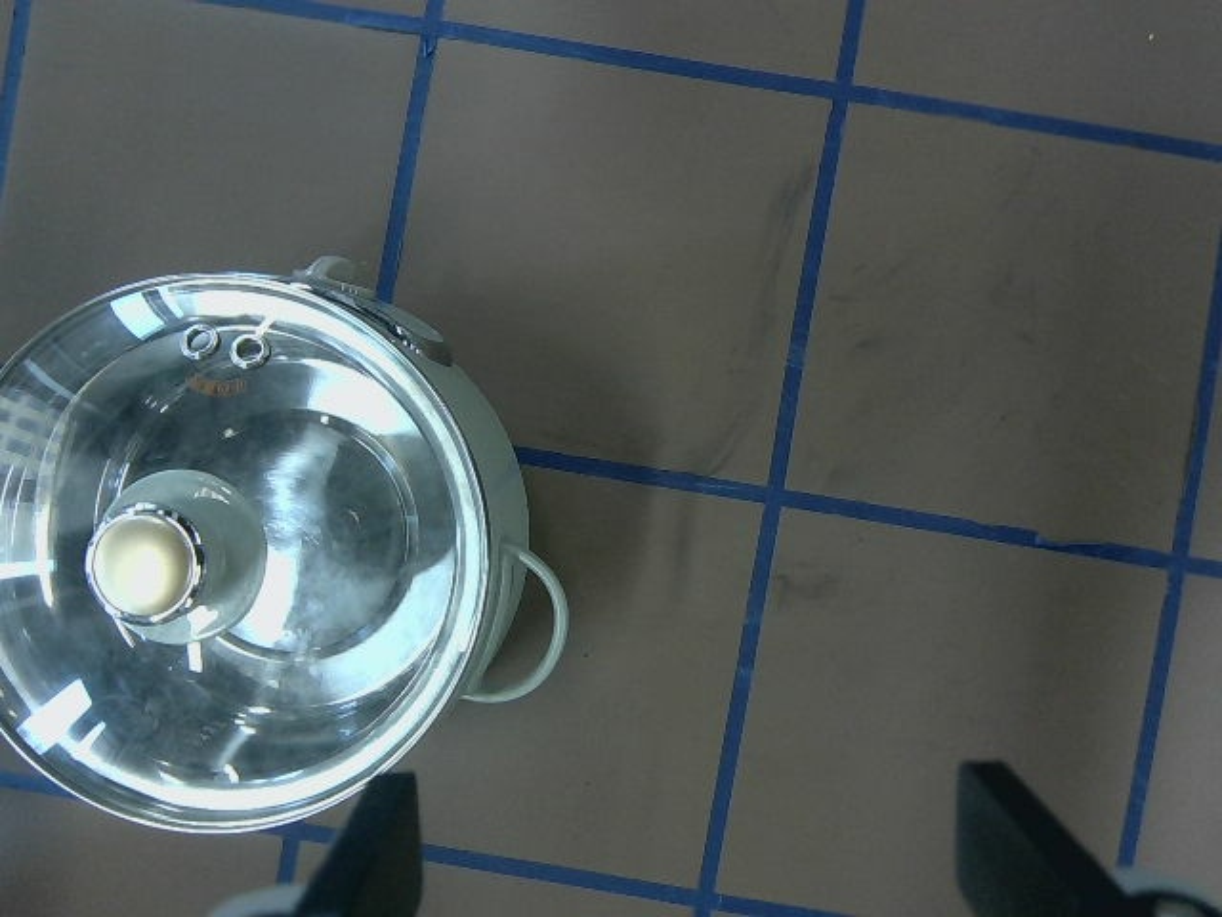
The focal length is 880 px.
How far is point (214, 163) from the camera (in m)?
0.51
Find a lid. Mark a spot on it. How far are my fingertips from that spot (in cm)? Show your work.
Where the fingertips would meet: at (682, 784), depth: about 16.0 cm
Lid: at (243, 535), depth: about 34.9 cm
Forward = object depth - fingertip depth = 34.9 - 16.0 = 18.9 cm
Right of the fingertips: about -16.1 cm
Down from the fingertips: about -2.7 cm
Distance = sqrt(forward^2 + right^2 + down^2) = sqrt(18.9^2 + (-16.1)^2 + (-2.7)^2) = 25.0 cm
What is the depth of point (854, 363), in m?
0.51
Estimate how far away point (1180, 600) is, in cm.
51.2
